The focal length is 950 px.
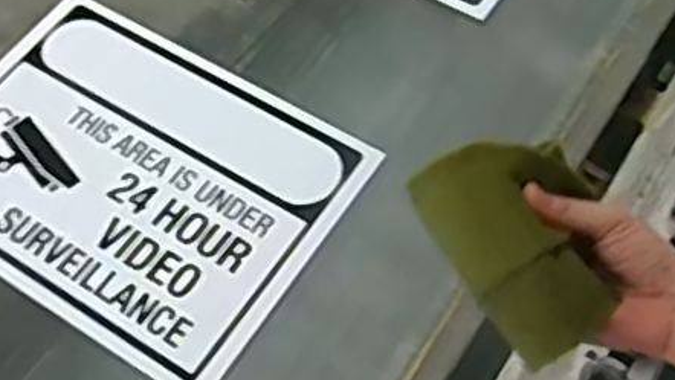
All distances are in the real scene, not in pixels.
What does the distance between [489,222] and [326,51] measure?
43.9 cm

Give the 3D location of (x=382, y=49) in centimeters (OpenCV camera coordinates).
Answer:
(4.1, -12.9, 86.8)

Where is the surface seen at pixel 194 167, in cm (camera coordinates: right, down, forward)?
(-12.0, -2.0, 81.4)

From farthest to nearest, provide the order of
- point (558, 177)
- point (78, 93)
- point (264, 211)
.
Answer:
point (78, 93), point (264, 211), point (558, 177)

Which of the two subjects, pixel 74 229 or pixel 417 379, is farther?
pixel 74 229

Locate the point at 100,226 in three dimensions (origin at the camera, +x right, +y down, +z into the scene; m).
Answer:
(-0.194, 0.029, 0.796)

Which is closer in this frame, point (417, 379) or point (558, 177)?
point (558, 177)

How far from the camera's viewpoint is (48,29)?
35.54 inches

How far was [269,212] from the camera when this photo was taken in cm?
78.4

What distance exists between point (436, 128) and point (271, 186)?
0.15 metres

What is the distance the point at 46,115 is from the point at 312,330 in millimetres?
325

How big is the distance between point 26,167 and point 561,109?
459mm

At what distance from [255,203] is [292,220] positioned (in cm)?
3.6

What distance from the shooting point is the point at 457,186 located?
0.47 m

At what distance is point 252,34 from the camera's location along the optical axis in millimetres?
895

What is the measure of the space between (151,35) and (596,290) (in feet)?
1.81

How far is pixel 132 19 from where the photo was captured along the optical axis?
90.6 cm

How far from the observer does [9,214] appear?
808mm

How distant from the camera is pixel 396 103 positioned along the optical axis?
0.84 m

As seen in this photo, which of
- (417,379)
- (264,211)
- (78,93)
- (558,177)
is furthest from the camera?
(78,93)

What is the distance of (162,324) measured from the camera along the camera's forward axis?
0.75 metres

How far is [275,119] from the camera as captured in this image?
83.1 cm

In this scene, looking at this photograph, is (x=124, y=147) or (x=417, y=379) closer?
(x=417, y=379)
